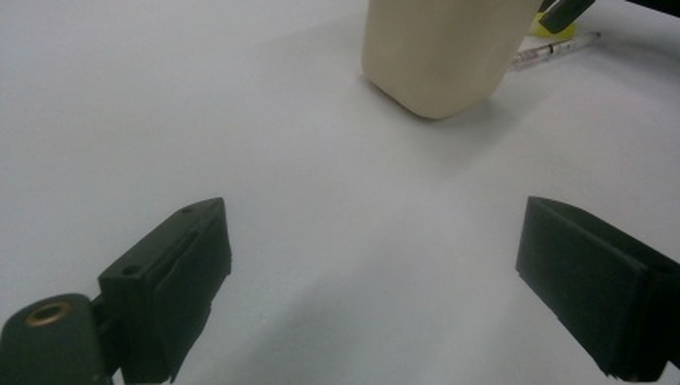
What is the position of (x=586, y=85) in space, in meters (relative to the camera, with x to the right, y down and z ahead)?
(0.207, -0.090, 0.290)

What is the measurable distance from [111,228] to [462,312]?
6.27 inches

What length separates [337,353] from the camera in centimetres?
13.2

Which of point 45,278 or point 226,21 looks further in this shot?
point 226,21

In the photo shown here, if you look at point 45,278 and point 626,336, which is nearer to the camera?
point 626,336

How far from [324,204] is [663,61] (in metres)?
0.385

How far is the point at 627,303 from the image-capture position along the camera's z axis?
0.209ft

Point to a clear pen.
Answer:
(554, 52)

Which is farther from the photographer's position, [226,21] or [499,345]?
[226,21]

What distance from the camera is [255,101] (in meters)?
0.225

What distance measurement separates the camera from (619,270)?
0.214ft

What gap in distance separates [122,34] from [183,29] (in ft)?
0.142

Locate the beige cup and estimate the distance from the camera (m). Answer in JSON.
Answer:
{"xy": [441, 52], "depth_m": 0.188}

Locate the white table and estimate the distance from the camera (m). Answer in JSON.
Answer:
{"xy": [161, 103], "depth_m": 0.214}

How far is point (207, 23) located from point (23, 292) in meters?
0.235

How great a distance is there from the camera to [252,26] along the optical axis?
0.292m

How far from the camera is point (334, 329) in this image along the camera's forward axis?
0.453 ft

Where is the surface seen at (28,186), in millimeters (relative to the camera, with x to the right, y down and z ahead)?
(-149, -3, 164)

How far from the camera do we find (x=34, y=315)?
58 mm

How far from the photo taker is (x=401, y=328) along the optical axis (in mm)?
142
